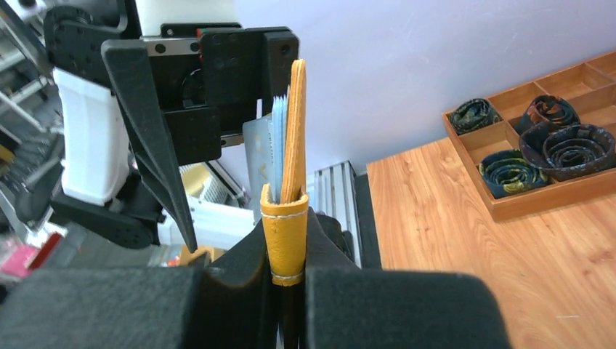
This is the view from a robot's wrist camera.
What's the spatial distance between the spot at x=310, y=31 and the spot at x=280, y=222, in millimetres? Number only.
559
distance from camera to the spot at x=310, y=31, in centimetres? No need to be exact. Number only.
57
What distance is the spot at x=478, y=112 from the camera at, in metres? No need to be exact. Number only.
0.58
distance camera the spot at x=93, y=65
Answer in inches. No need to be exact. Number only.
10
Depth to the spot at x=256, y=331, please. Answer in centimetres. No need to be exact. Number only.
6
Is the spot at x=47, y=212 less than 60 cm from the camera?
yes
